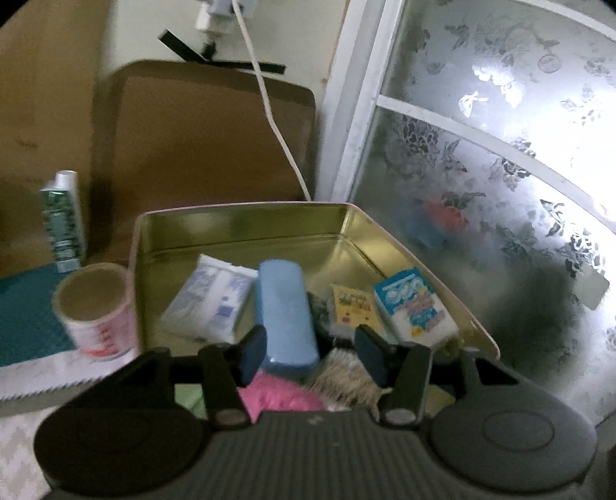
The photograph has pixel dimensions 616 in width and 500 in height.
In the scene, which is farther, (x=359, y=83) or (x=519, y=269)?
(x=359, y=83)

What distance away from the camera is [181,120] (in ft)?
1.029

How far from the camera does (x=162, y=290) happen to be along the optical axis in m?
0.270

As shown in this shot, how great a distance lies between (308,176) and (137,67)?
347 mm

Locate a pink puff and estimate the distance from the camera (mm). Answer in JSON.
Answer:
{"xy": [277, 396], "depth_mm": 167}

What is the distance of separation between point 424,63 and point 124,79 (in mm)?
435

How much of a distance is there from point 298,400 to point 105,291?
18.4cm

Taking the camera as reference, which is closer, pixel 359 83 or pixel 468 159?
pixel 468 159

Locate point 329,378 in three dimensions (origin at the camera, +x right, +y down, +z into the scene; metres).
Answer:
(0.010, 0.093, 0.218)

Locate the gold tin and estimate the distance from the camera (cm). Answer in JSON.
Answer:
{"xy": [239, 227], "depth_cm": 34.8}

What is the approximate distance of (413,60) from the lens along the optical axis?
1.192 feet

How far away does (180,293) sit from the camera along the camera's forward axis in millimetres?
262

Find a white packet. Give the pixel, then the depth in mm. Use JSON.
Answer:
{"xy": [210, 304], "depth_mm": 260}

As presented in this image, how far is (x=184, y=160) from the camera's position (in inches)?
13.67

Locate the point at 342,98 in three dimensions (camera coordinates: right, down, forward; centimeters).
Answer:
(4.7, -29.1, 44.5)

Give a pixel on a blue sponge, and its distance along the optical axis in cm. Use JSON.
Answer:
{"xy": [287, 319], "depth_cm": 24.6}

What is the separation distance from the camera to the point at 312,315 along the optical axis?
0.885 ft

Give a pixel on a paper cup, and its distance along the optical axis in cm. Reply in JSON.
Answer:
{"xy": [96, 308], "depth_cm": 18.1}

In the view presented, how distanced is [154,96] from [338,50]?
1.056 feet

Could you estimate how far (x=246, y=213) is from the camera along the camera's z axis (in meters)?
0.341

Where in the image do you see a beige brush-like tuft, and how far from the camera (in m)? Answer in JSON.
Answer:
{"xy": [347, 377], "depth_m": 0.221}

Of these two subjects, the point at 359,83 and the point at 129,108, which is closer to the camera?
the point at 129,108

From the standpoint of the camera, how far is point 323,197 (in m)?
0.573
